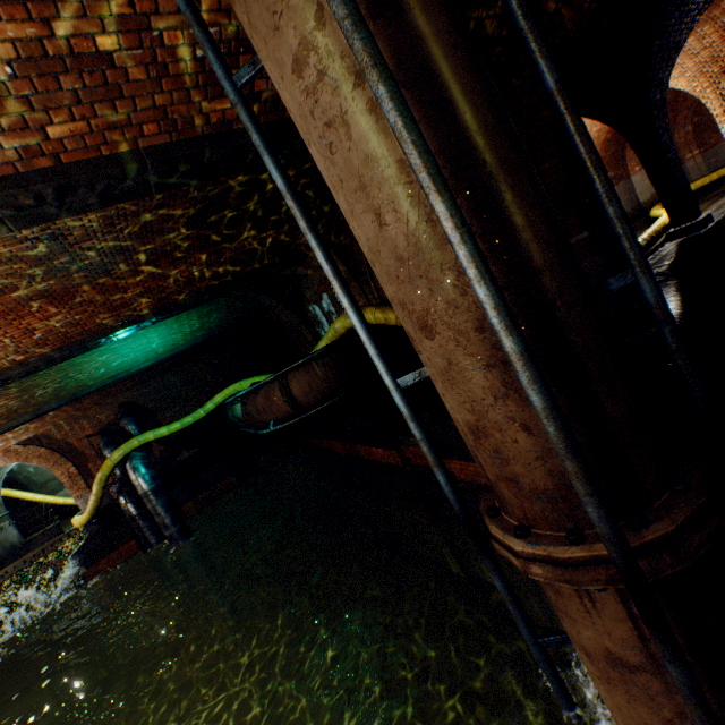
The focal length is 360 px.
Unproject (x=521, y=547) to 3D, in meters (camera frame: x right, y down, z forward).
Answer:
(0.87, 1.01, 1.99)

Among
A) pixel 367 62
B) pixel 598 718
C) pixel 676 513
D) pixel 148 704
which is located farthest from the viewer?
pixel 148 704

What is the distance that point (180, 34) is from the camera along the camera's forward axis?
2.79 meters

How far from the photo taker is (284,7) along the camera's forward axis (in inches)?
66.0

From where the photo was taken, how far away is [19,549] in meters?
16.8

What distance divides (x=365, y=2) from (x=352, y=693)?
11.3 metres

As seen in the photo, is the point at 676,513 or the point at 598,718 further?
the point at 598,718

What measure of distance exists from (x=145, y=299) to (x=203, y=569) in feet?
29.1

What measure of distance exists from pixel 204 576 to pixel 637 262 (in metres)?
13.5

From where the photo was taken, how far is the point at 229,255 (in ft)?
24.9

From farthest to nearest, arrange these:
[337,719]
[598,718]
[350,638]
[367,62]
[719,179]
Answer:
[719,179] > [350,638] > [337,719] > [598,718] > [367,62]

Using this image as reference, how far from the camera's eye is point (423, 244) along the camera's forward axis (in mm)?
1744

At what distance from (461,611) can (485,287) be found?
9.07 meters

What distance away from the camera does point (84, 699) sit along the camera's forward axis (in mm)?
11898

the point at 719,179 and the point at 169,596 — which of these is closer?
the point at 169,596

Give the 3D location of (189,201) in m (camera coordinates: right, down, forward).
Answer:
(-2.39, -2.23, 5.01)

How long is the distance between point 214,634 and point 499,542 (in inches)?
582

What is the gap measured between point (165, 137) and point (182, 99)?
1.30 feet

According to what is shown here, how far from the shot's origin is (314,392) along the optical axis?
7879 mm

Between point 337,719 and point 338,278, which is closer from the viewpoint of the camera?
point 338,278

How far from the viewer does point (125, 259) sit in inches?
230

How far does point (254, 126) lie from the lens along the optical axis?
225 centimetres

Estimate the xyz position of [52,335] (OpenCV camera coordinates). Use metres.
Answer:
(-5.60, -0.48, 6.55)
